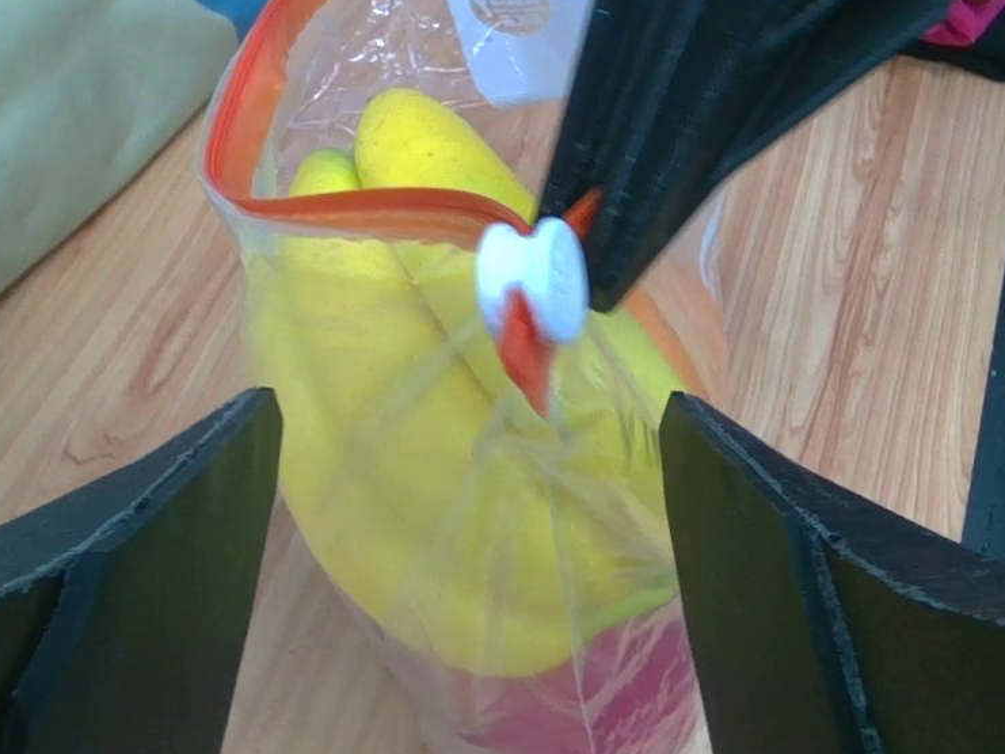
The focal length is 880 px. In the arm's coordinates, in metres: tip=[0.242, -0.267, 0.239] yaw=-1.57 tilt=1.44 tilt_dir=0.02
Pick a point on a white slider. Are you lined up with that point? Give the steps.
White slider: at (532, 262)
Where the gripper would land if lowered straight down: (519, 675)
Error right in the picture: about 0.011 m
Error up in the picture: about -0.004 m
Picture right, in the arm's axes = (cos(yaw), sin(yaw)) = (cos(-1.57), sin(-1.57)) = (0.001, -1.000)
Picture up, in the arm's axes = (-sin(yaw), cos(yaw)) = (1.000, 0.001)
Move = error right * picture right + error up * picture up = 0.011 * (0.001, -1.000) + (-0.004) * (1.000, 0.001) = (-0.004, -0.011) m
Target = tip + move = (0.242, -0.267) + (-0.004, -0.011) = (0.238, -0.278) m
Length of the move = sqrt((-0.004)^2 + (-0.011)^2) = 0.012 m
Lined up (within 0.02 m)? 0.012 < 0.02, so yes
